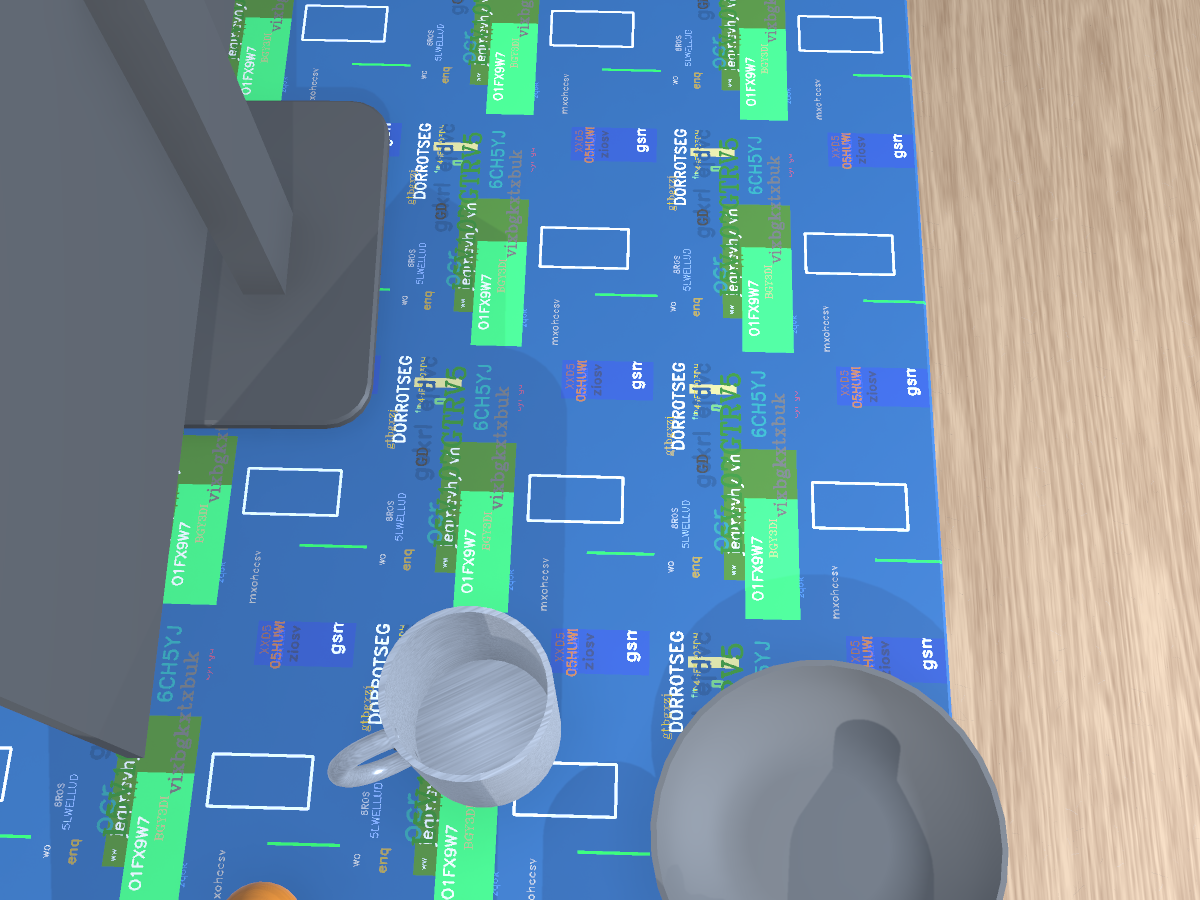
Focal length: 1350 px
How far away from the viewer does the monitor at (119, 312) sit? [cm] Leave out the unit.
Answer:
60.4
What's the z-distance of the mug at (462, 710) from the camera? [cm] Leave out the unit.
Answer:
72.5
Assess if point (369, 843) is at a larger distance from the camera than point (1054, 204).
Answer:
No.
